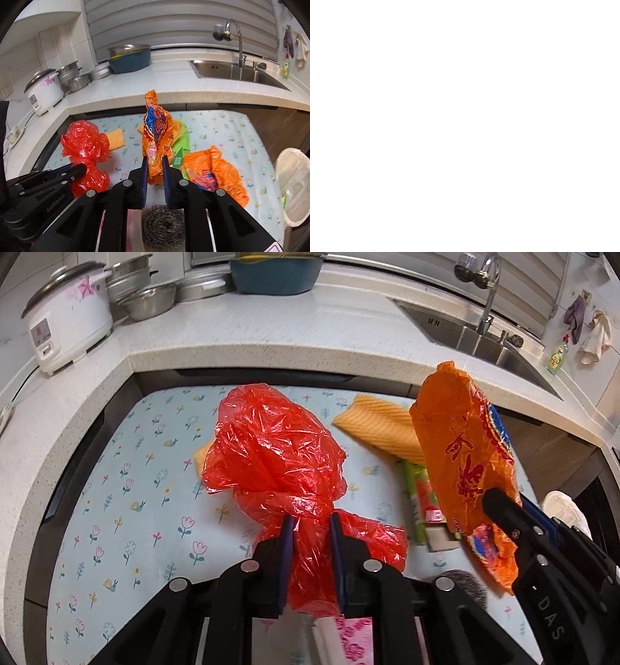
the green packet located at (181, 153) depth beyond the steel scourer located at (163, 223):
10.7cm.
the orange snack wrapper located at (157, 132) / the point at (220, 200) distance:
9.0cm.
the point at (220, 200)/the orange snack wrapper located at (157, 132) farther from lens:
The orange snack wrapper located at (157, 132).
